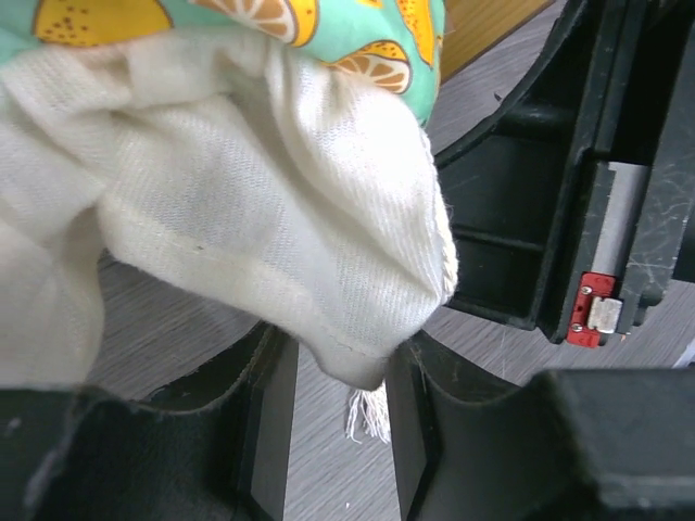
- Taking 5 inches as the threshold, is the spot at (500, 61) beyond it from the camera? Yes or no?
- Yes.
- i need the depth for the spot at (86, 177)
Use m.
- Approximately 0.084 metres.
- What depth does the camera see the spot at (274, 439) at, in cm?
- Approximately 9.8 centimetres.
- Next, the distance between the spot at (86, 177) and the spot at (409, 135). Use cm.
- Approximately 6.6 centimetres.
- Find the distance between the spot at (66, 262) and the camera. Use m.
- Approximately 0.091 metres.
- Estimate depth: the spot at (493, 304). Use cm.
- Approximately 13.2 centimetres.
